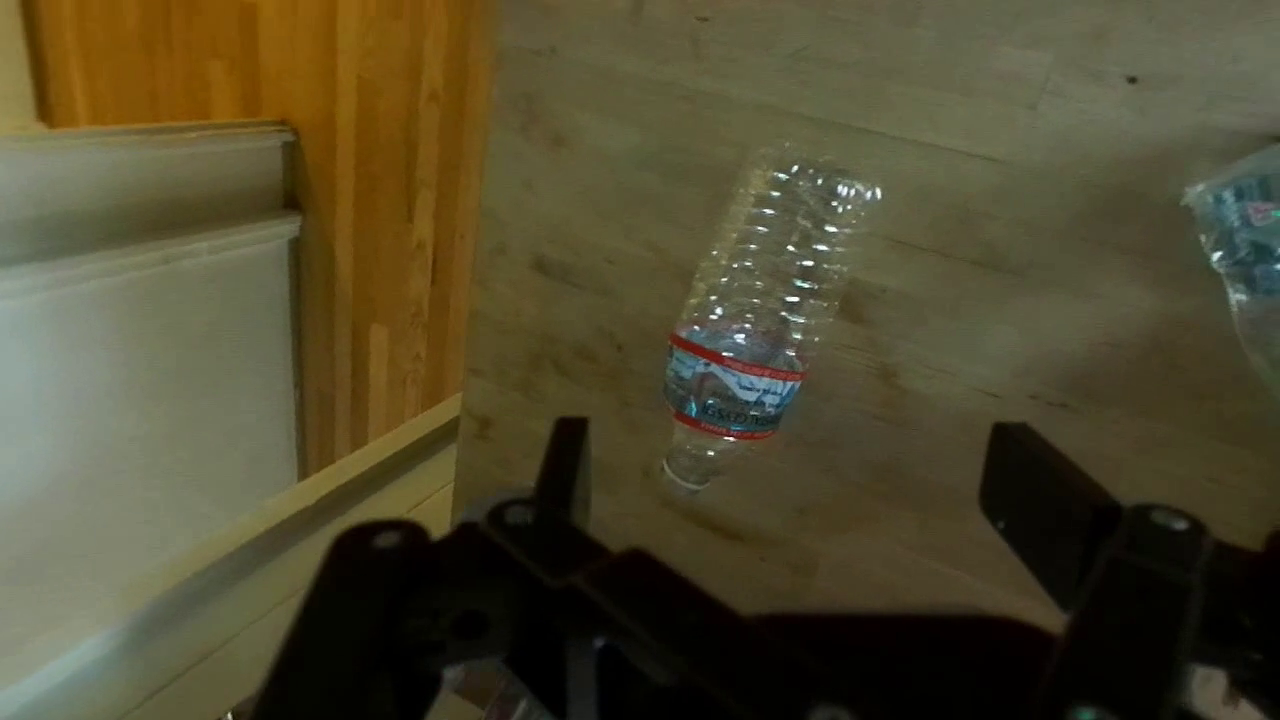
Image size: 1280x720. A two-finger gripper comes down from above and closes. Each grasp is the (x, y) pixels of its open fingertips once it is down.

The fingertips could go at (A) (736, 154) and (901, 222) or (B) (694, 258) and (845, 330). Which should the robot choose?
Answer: B

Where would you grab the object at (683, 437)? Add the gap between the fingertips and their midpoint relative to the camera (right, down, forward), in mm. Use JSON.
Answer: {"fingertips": [[674, 301], [829, 372]], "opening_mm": 87, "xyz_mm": [52, -14, 369]}

